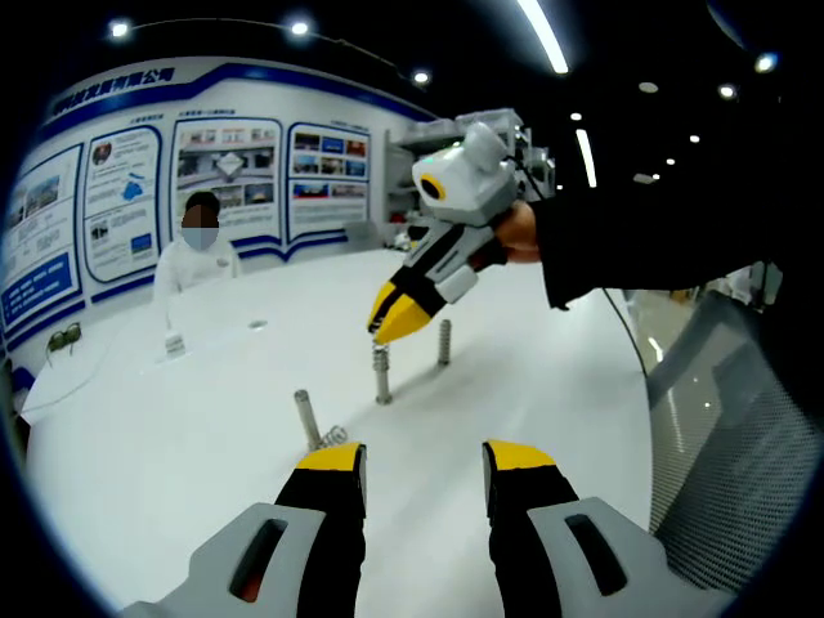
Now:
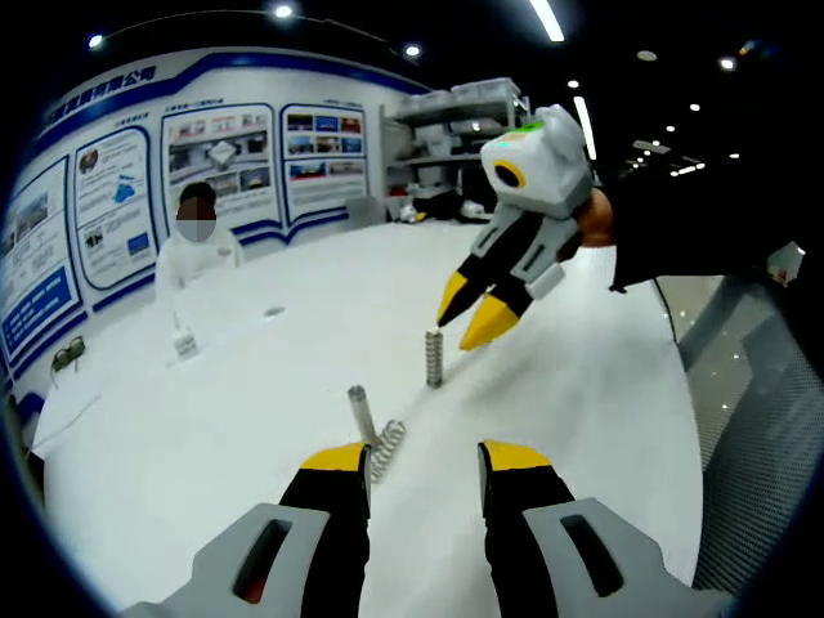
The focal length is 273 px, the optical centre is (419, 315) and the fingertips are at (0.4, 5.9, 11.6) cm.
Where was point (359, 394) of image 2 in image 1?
[302, 396]
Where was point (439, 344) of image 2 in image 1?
[384, 359]
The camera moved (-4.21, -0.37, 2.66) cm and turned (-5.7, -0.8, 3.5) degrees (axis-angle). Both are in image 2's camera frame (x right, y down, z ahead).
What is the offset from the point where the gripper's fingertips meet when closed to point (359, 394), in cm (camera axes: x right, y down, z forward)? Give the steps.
Same point in image 1: (302, 396)
Lens distortion: too large to triangulate
Depth: about 16.2 cm
Right of the camera: about -3.7 cm
Down from the camera: about 4.9 cm
Offset = (right, down, depth) - fingertips = (-3.7, 4.9, 16.2) - (0.4, 5.9, 11.6) = (-4.1, -1.0, 4.6) cm
Would the fingertips close on that exact spot? no
